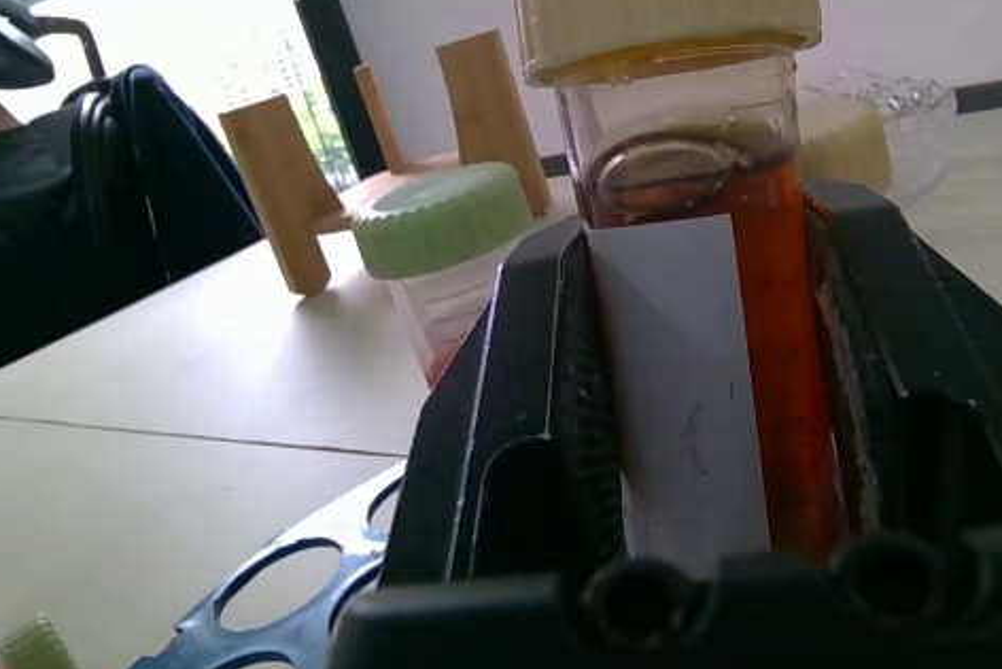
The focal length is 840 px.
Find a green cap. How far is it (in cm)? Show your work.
Pixel: (438, 221)
Edges: (360, 246), (523, 191)
Size in pixels = sqrt((523 - 360)^2 + (246 - 191)^2) = 172 px
Real size: about 3.3 cm
Depth = focal length * real size / size in pixels = 840 * 3.3 / 172 = 16.1 cm
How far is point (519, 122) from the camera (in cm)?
57.5
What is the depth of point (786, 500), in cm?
8.6
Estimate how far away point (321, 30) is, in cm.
93.8
